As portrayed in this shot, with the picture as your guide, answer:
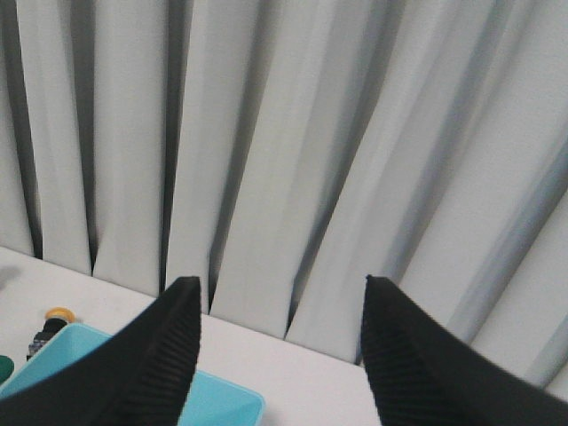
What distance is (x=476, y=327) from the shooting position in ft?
2.016

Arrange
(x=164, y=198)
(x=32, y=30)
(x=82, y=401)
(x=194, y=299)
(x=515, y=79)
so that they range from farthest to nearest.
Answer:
(x=164, y=198) → (x=32, y=30) → (x=515, y=79) → (x=194, y=299) → (x=82, y=401)

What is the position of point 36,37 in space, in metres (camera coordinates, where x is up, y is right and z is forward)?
(0.194, -0.287, 0.518)

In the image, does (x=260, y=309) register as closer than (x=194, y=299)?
No

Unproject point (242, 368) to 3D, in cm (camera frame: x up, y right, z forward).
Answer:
(-23.4, -5.4, 62.0)

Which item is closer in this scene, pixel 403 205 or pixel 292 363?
pixel 403 205

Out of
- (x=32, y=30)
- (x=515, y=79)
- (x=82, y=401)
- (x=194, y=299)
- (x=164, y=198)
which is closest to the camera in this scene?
(x=82, y=401)

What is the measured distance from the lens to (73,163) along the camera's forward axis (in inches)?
23.86

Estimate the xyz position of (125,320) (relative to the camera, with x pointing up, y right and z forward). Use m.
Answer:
(-0.175, -0.230, 0.651)

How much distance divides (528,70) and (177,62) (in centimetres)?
39.3

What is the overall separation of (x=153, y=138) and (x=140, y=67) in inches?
3.60

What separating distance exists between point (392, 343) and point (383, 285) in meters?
0.019

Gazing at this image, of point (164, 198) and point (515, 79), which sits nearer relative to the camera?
point (515, 79)

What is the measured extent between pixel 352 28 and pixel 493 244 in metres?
0.293

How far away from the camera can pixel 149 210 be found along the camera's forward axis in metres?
0.616

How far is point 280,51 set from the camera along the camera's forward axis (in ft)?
1.553

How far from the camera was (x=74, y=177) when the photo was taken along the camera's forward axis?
61.8 cm

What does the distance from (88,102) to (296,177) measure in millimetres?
307

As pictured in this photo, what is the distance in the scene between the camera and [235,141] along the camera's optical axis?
0.565m

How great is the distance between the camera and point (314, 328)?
0.653m

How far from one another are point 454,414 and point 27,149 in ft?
2.354

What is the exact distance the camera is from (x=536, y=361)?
591mm

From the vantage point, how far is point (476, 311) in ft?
1.987
